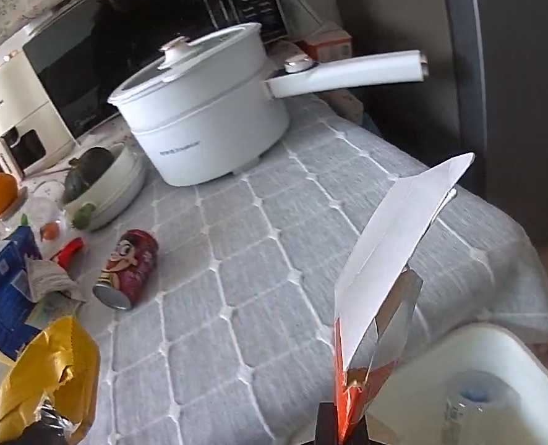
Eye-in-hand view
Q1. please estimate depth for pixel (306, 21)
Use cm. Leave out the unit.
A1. 69.6

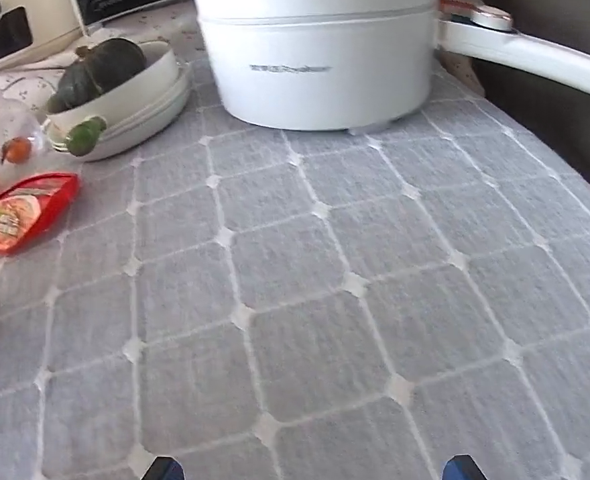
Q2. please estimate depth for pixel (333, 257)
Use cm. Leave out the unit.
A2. 26.7

